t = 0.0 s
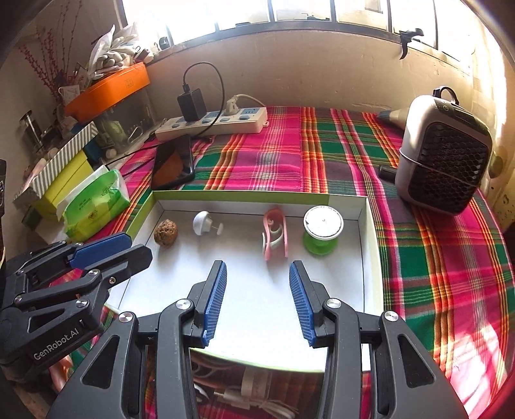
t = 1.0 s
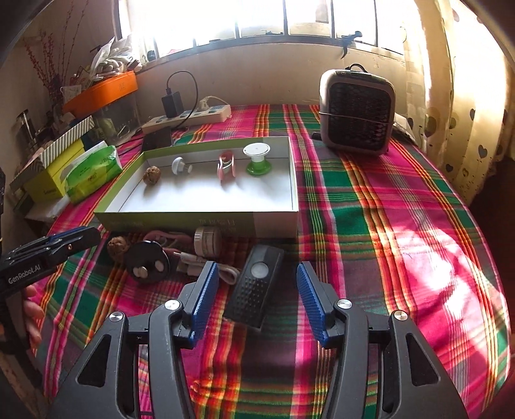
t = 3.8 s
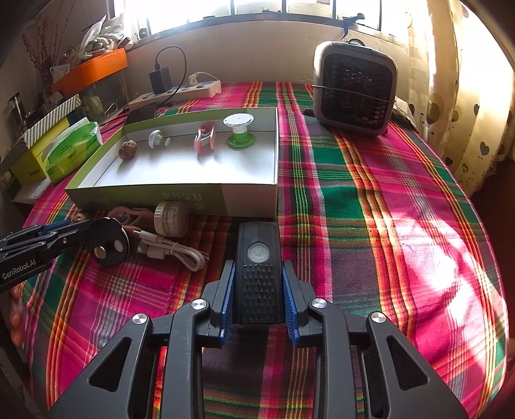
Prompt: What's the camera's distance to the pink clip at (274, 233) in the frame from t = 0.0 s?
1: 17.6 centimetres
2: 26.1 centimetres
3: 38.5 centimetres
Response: 1: 17.6 centimetres

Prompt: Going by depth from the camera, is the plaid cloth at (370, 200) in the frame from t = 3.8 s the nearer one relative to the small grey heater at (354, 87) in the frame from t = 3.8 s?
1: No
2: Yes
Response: 2: Yes

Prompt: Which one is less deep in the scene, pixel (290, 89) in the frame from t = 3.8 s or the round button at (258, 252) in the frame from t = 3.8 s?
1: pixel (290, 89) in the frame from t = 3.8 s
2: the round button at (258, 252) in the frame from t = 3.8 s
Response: 2: the round button at (258, 252) in the frame from t = 3.8 s

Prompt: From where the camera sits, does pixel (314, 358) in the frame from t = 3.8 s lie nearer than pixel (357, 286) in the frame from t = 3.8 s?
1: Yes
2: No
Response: 1: Yes

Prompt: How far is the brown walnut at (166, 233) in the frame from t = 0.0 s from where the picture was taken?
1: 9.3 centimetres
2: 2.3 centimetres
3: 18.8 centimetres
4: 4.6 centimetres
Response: 3: 18.8 centimetres

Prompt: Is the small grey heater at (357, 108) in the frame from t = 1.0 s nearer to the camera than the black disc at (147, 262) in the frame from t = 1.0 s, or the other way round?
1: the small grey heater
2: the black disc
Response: 2: the black disc

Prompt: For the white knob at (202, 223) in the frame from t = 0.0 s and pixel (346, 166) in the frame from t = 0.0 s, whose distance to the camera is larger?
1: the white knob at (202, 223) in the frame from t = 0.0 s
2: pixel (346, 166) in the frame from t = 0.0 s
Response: 2: pixel (346, 166) in the frame from t = 0.0 s

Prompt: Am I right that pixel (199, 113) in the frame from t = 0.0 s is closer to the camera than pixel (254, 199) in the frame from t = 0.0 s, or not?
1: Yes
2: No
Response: 2: No

